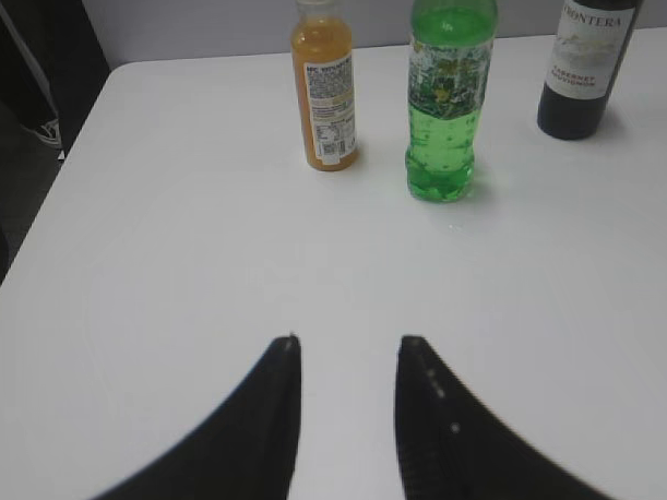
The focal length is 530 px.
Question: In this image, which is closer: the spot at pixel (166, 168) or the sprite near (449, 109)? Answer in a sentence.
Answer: Of the two, the spot at pixel (166, 168) and the sprite near (449, 109), the one nearest the camera is the sprite near (449, 109).

